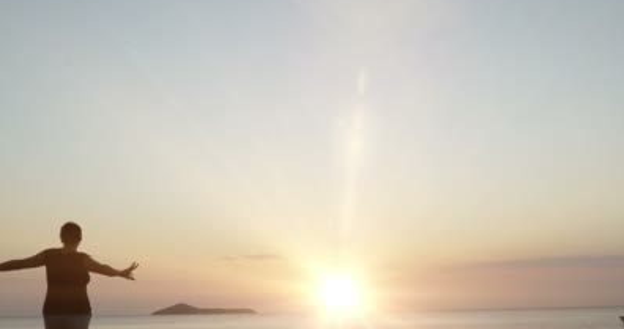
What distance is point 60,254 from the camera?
28.1 ft

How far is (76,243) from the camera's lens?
28.4ft

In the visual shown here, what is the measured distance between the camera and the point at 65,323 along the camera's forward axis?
8444 millimetres

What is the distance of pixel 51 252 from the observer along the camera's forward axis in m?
8.55

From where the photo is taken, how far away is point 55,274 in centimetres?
848
